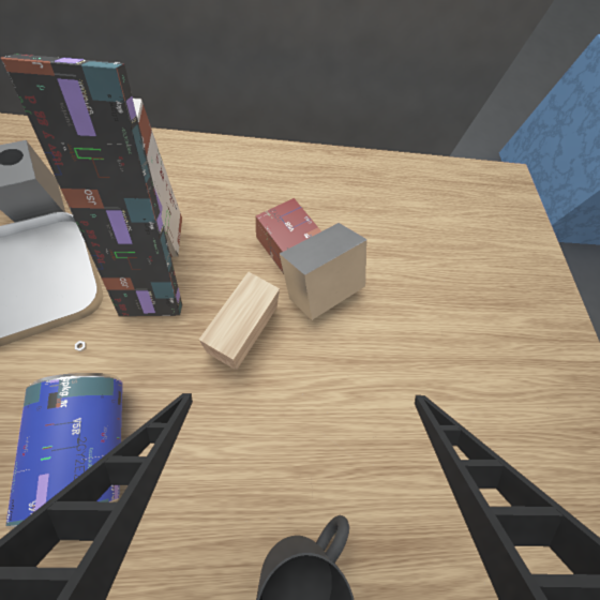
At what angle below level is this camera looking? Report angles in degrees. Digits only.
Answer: 65
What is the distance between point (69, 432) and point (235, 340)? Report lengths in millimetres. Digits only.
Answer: 150
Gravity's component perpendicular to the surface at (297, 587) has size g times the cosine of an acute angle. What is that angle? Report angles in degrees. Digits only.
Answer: 0
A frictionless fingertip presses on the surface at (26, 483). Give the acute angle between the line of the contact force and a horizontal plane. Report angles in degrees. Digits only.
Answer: 70
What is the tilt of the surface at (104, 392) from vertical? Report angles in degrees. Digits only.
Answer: 31
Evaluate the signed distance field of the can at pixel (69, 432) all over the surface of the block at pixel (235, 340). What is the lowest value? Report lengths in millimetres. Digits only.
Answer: 81
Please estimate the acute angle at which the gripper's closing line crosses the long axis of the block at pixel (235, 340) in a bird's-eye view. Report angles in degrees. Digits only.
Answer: 62
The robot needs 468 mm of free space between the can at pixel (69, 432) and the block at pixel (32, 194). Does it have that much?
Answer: no
